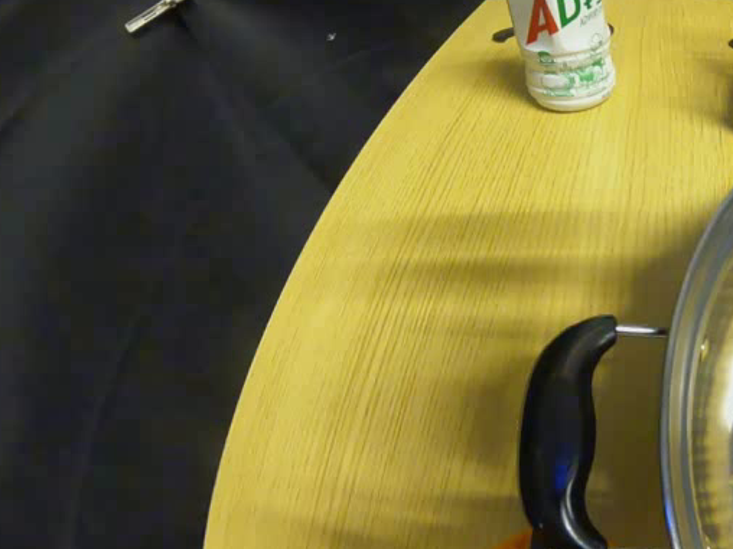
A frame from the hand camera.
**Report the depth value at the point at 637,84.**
0.264 m

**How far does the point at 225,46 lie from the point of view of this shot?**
0.569 m

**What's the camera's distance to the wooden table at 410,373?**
0.204 m

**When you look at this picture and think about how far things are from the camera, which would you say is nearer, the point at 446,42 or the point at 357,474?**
the point at 357,474

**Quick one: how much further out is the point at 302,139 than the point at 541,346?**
0.499 m

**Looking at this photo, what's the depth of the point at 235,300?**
0.650 m

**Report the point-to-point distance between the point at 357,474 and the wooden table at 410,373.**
0.057 m

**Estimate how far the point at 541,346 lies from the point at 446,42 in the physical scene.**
0.369 m

